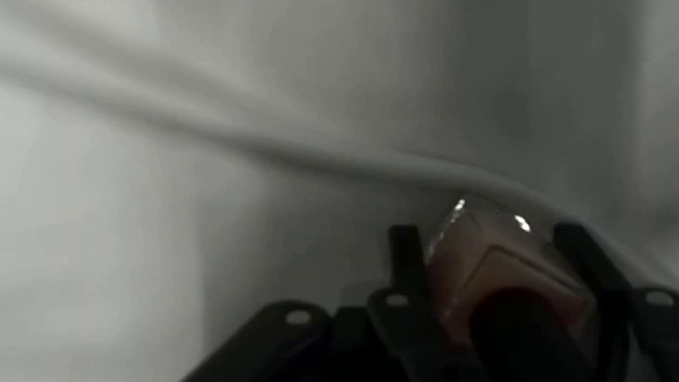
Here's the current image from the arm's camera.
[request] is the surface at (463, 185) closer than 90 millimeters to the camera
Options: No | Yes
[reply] No
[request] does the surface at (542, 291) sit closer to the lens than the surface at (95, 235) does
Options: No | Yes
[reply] Yes
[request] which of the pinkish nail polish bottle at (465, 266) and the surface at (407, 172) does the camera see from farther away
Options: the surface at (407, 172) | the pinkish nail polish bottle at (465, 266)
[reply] the surface at (407, 172)
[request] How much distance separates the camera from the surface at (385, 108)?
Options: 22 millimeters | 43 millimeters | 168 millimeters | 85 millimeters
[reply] 168 millimeters
